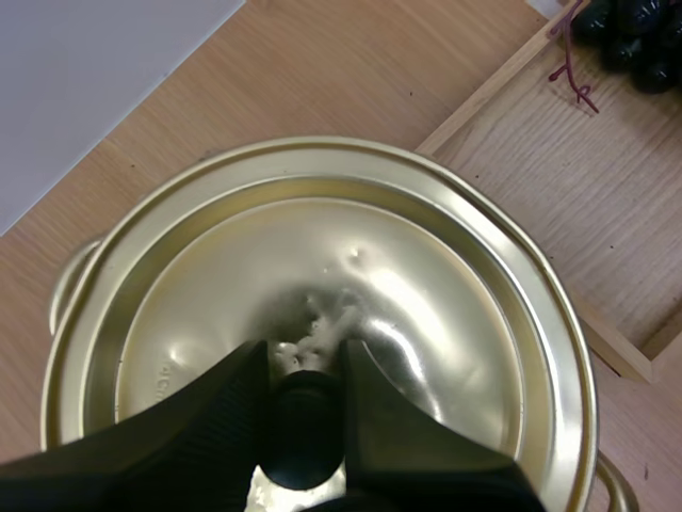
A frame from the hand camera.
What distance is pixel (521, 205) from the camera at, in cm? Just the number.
22.1
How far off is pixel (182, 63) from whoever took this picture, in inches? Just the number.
10.0
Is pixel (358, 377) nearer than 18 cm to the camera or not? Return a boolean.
True
